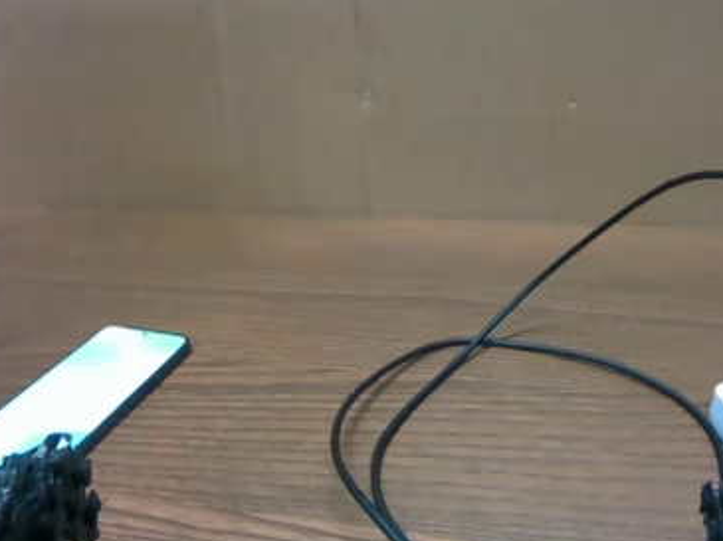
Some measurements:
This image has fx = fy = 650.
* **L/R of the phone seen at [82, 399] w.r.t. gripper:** left
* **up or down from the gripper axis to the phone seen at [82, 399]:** down
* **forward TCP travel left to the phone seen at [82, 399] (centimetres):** 25
